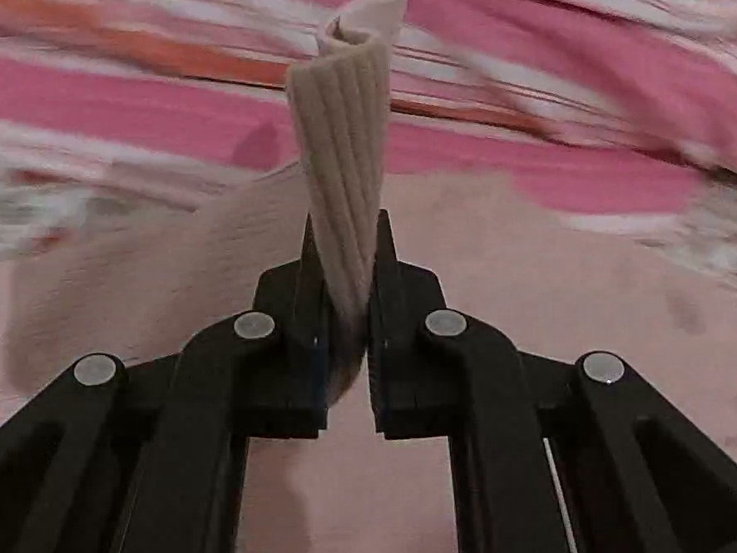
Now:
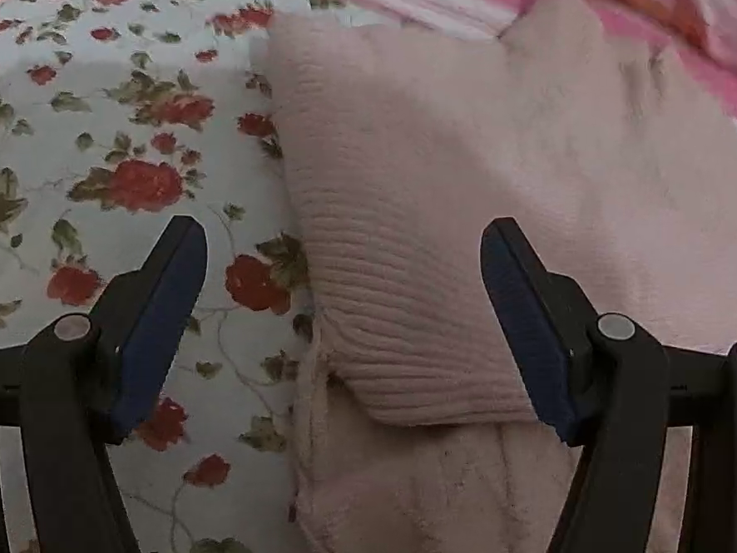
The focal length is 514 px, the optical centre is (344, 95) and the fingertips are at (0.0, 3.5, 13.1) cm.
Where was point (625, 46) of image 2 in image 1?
[419, 185]
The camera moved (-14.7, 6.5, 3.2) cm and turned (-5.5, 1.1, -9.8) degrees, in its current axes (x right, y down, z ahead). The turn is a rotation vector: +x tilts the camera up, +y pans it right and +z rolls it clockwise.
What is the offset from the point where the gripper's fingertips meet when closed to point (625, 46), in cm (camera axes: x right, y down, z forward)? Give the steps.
Match in image 1: (419, 185)
Lens distortion: too large to triangulate
Depth by eye ~ 29.9 cm
Right of the camera ~ 18.4 cm
Down from the camera ~ -3.2 cm
From the fingertips = (right, down, depth) - fingertips = (18.4, -3.2, 29.9) - (0.0, 3.5, 13.1) = (18.4, -6.7, 16.8) cm
Would closing now pinch that exact spot? no
